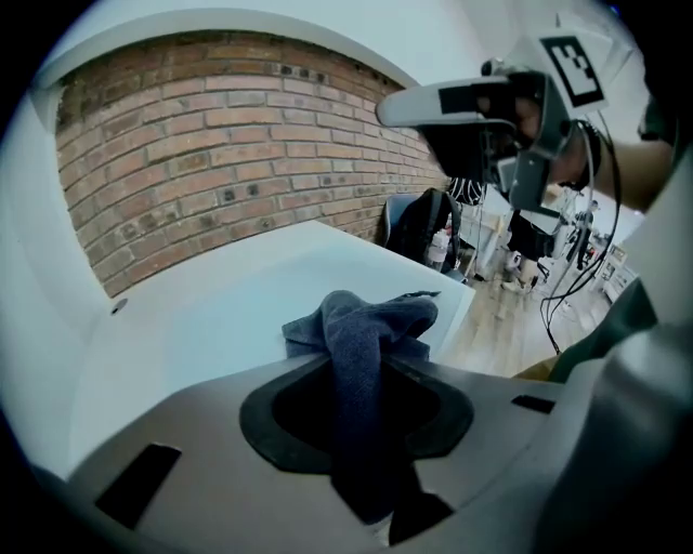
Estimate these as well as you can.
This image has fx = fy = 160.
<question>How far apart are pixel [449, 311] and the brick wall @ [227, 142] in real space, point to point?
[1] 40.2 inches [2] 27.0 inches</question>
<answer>2</answer>
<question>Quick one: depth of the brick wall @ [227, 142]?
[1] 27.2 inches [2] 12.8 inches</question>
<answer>2</answer>
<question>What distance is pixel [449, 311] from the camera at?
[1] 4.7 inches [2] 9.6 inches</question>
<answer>2</answer>
